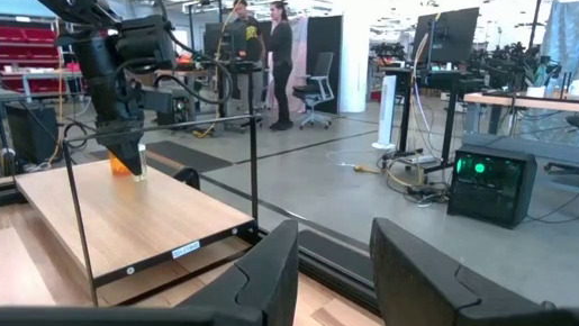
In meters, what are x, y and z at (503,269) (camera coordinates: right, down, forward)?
(1.165, 0.579, 1.927)

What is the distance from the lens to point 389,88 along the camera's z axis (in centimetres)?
353.9

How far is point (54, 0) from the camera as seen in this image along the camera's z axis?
1.606 ft

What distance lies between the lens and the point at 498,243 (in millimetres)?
2216

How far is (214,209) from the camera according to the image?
1.657 ft

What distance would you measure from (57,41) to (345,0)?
16.878ft

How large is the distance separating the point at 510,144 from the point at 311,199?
4.939ft

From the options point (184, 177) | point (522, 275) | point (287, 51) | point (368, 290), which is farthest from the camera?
point (287, 51)

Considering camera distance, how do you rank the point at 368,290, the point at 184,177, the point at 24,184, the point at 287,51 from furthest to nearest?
the point at 287,51 → the point at 184,177 → the point at 24,184 → the point at 368,290

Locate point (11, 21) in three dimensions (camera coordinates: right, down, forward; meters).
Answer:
(-2.980, -1.513, 4.027)

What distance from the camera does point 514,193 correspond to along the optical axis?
235.5 centimetres

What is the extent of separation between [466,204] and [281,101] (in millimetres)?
2800

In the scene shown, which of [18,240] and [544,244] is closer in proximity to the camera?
[18,240]

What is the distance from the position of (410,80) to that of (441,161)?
0.84m

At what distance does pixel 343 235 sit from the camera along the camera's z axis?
2.32m

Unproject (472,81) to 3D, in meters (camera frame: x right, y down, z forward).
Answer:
(1.409, -0.626, 2.770)

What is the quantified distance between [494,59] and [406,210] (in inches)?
53.31

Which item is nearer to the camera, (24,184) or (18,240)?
(18,240)

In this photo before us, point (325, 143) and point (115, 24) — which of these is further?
point (325, 143)

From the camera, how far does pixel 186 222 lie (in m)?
0.47

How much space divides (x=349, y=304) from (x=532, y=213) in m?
2.86

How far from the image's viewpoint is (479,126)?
283.6 centimetres

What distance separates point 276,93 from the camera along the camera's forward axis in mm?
4685
